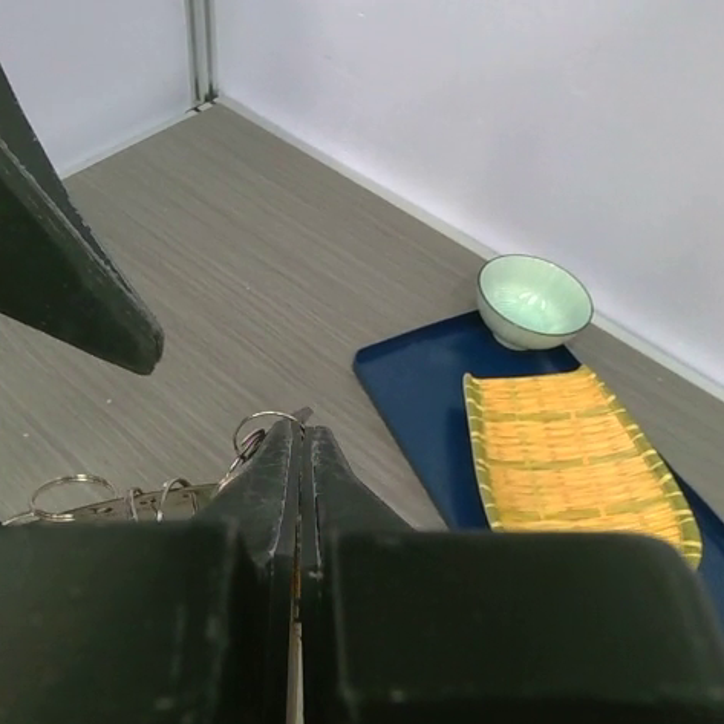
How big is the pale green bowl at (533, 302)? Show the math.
Physical size ≈ 11.2 cm
Edge pixels: (478, 303), (591, 303)
Apparent size = 591 - 478 = 113 px
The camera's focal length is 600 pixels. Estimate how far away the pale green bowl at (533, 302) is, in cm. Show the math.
Distance from the camera = focal length · physical size / apparent size = 600 · 11.2 / 113 = 59.5 cm
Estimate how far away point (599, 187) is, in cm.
59.1
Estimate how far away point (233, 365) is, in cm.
56.8
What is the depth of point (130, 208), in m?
0.686
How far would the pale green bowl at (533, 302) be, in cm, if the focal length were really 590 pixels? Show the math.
Distance from the camera = focal length · physical size / apparent size = 590 · 11.2 / 113 = 58.5 cm
